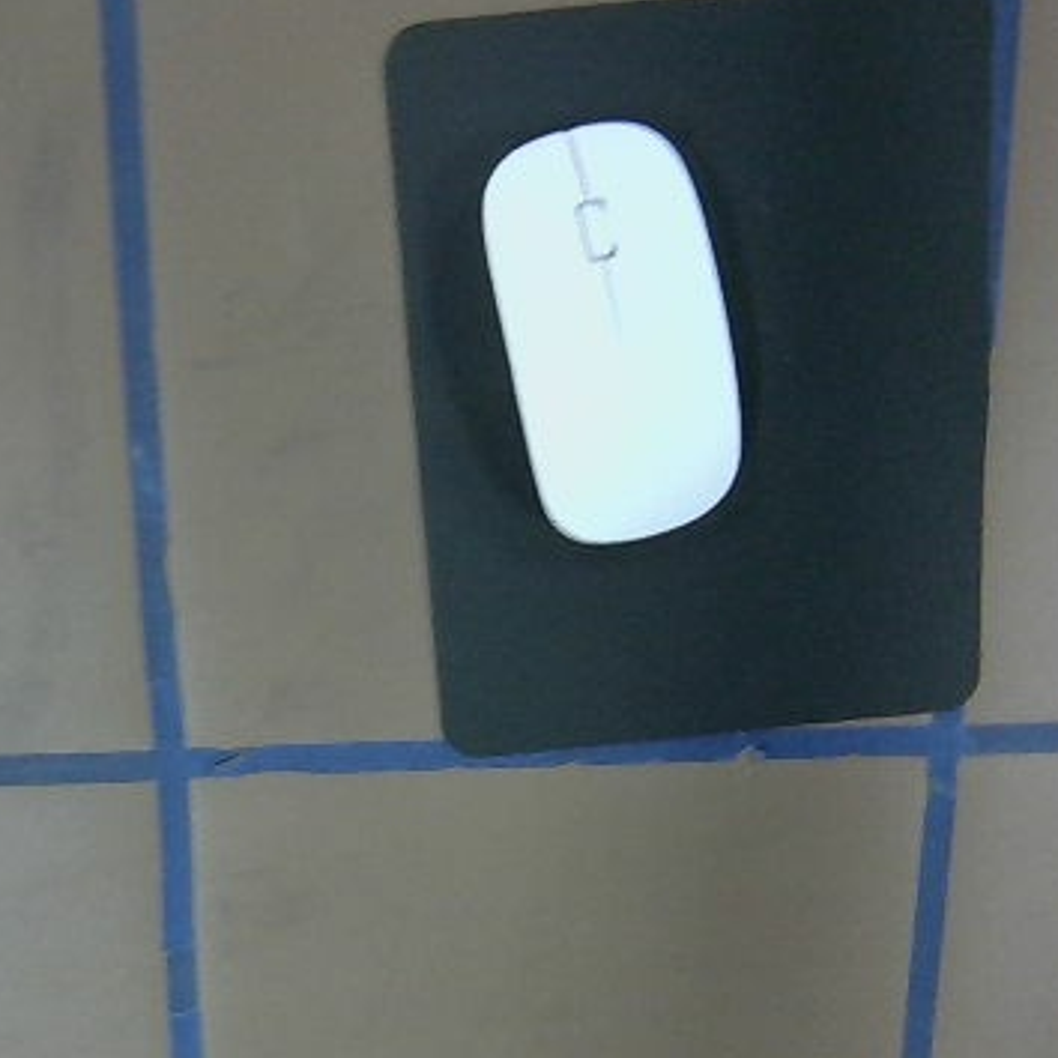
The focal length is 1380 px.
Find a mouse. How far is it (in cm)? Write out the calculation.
Pixel: (611, 303)
Edges: (572, 130), (660, 533)
Size in pixels = sqrt((660 - 572)**2 + (533 - 130)**2) = 412 px
Physical size ~ 11.1 cm
Distance from the camera = focal length * physical size / size in pixels = 1380 * 11.1 / 412 = 37.2 cm
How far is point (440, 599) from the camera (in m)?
0.408
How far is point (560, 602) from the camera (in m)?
0.409
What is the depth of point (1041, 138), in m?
0.380
